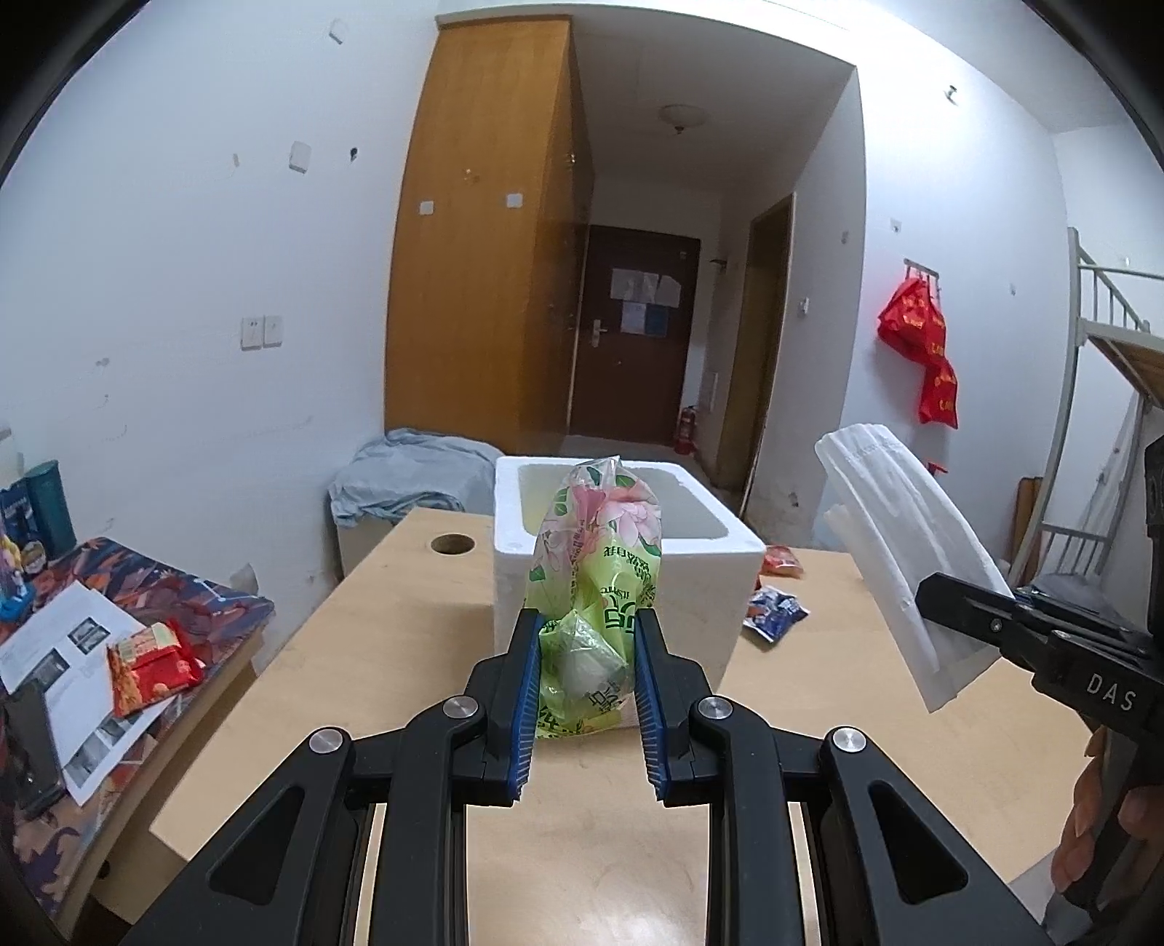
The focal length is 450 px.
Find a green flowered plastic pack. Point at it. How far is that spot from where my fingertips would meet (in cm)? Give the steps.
Where the fingertips would meet: pixel (583, 623), depth ≈ 13.1 cm
Green flowered plastic pack: pixel (600, 540), depth ≈ 12.6 cm
Forward = object depth - fingertip depth = 12.6 - 13.1 = -0.5 cm
Right of the fingertips ≈ 0.5 cm
Down from the fingertips ≈ -2.5 cm
Distance = sqrt(forward^2 + right^2 + down^2) = sqrt((-0.5)^2 + 0.5^2 + (-2.5)^2) = 2.6 cm
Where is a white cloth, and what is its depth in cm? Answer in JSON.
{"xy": [895, 520], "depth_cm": 15.2}
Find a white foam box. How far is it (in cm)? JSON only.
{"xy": [713, 557], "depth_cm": 26.6}
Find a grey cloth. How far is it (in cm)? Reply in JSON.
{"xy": [401, 471], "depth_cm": 145.9}
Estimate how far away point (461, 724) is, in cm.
7.5
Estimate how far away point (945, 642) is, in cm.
12.8
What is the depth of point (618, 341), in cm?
394.6
